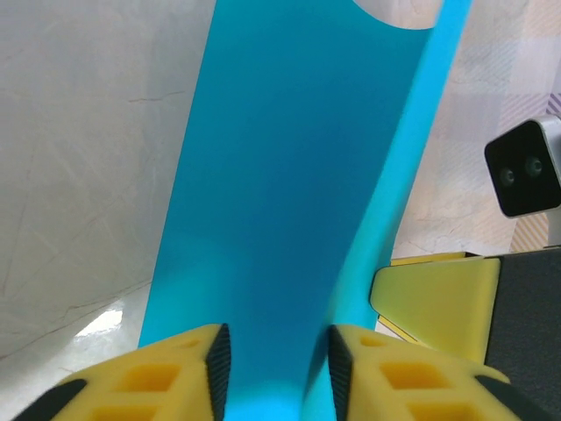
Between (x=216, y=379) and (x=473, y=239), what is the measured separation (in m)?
0.365

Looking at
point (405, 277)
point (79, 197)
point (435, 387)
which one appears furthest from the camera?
point (405, 277)

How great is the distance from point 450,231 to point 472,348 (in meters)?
0.228

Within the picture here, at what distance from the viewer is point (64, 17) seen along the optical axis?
7.5cm

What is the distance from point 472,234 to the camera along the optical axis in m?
0.358

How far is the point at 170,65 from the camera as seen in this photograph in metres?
0.094

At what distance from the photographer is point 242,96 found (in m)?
0.101

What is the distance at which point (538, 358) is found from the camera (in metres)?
0.095

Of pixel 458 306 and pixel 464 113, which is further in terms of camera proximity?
pixel 464 113

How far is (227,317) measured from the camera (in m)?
0.096

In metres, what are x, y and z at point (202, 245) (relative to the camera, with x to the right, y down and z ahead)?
(-0.021, 0.010, 0.100)

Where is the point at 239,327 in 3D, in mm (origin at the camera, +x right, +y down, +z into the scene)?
(-10, 32, 94)

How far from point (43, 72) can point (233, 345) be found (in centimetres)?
8.0

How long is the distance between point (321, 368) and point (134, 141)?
0.078m

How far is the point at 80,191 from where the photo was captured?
0.280ft

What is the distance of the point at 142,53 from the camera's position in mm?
88

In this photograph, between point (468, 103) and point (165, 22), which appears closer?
point (165, 22)
